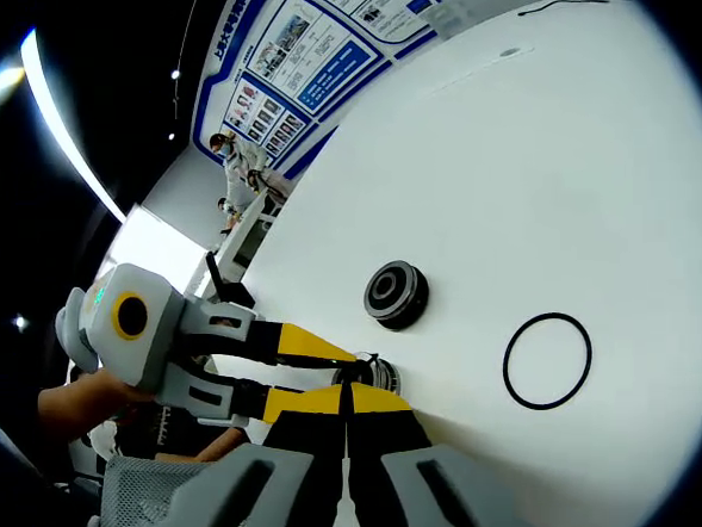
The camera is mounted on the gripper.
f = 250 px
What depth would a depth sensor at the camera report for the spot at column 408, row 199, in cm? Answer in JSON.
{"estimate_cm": 23.5}
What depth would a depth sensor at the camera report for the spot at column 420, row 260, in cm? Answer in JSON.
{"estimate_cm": 17.8}
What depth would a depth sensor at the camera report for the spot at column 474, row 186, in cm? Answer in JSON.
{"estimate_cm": 17.2}
